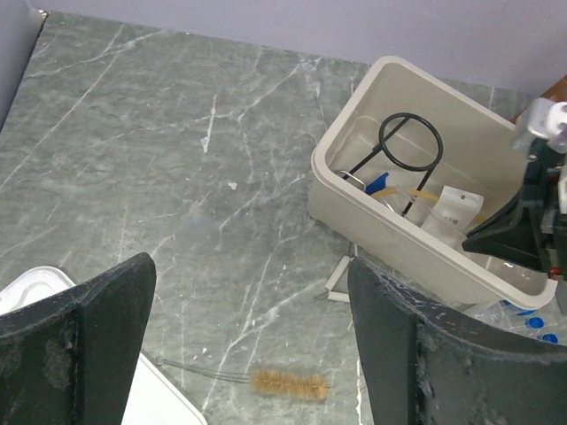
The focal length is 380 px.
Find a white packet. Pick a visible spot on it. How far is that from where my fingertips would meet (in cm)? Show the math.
Where the fingertips would meet: at (250, 259), depth ≈ 14.9 cm
White packet: at (456, 208), depth ≈ 50.6 cm
Ahead = object depth - fingertip depth = 50.6 - 14.9 = 35.7 cm
Right of the fingertips ≈ 25.9 cm
Down from the fingertips ≈ -2.6 cm
Total distance = √(ahead² + right² + down²) = √(35.7² + 25.9² + (-2.6)²) = 44.2 cm
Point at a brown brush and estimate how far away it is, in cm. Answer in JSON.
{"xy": [276, 382], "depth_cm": 43.8}
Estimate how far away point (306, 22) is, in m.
0.605
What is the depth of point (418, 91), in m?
0.495
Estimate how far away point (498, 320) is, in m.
0.524
